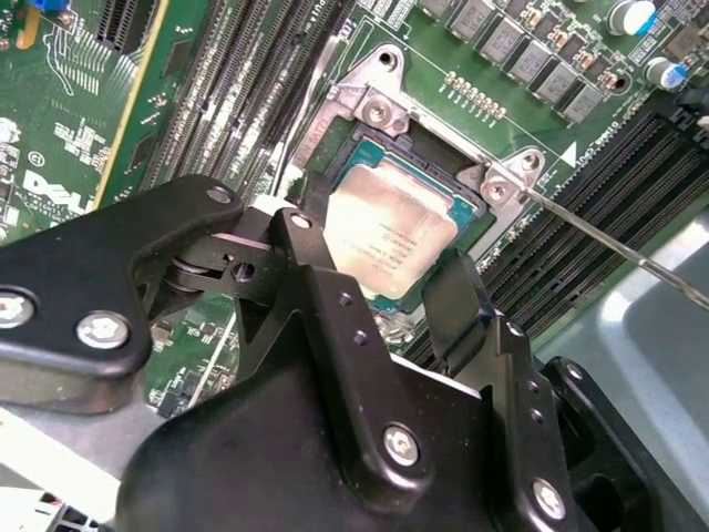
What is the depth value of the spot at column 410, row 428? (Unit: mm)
Roughly 65 mm.
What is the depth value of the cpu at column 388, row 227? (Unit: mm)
Roughly 147 mm.
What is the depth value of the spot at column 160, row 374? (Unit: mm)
Roughly 202 mm.
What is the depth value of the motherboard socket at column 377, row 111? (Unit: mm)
Roughly 130 mm.
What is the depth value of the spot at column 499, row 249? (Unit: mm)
Roughly 159 mm.
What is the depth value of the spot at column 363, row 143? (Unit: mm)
Roughly 136 mm.
